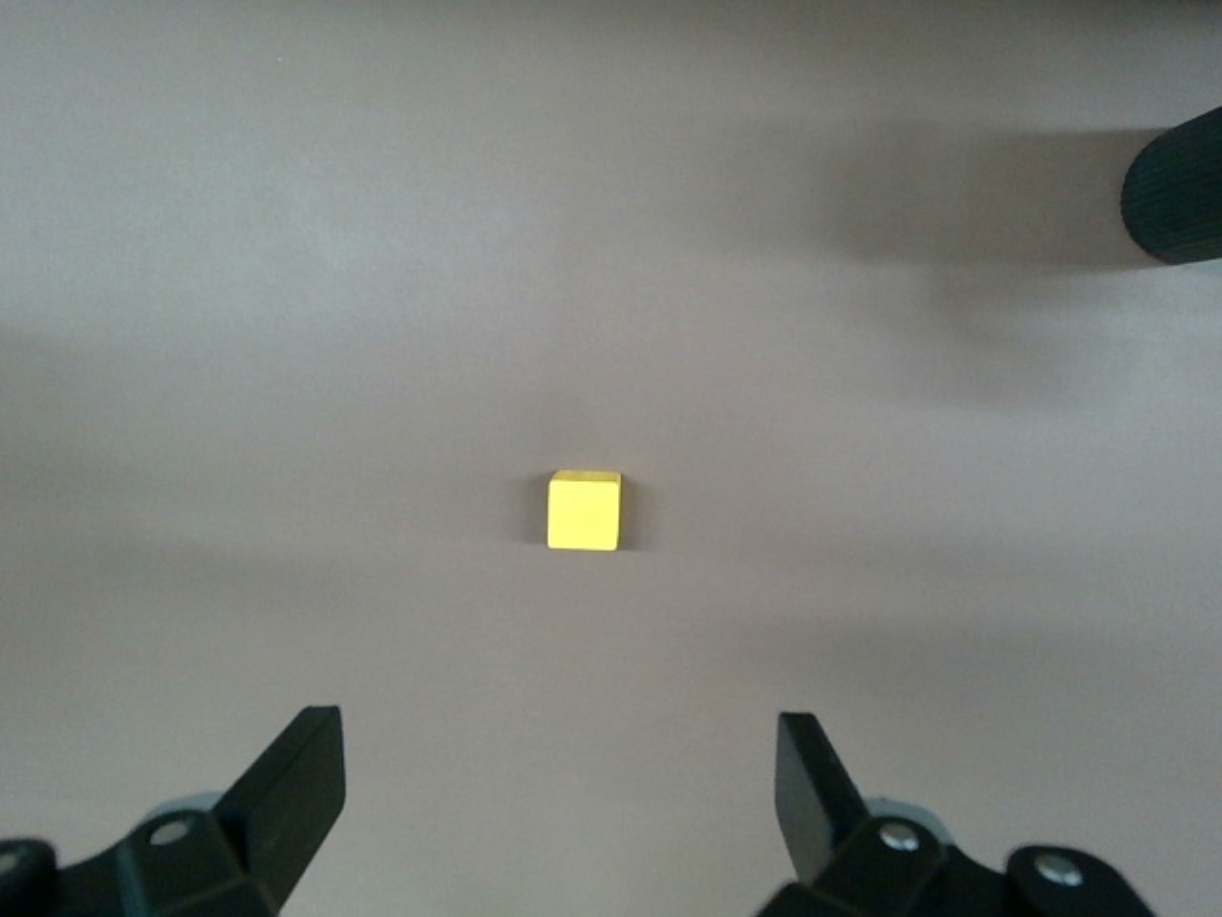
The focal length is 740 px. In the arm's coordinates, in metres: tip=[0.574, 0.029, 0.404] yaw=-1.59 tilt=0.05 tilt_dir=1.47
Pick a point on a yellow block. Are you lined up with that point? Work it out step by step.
Yellow block: pixel (583, 497)
Going straight down, the gripper lands at: (620, 489)
Error right in the image ≈ -0.026 m
Error up in the image ≈ -0.005 m
Image right, in the arm's axes = (cos(yaw), sin(yaw)) = (cos(-1.59), sin(-1.59)) = (-0.019, -1.000)
Image up, in the arm's axes = (-sin(yaw), cos(yaw)) = (1.000, -0.019)
Move = error right × image right + error up × image up = -0.026 × (-0.019, -1.000) + (-0.005) × (1.000, -0.019) = (-0.005, 0.026) m
New position = tip + move = (0.574, 0.029) + (-0.005, 0.026) = (0.569, 0.055) m
Length of the move = √((-0.005)² + 0.026²) = 0.026 m
Lined up (within 0.02 m)? 0.026 ≥ 0.02, so no
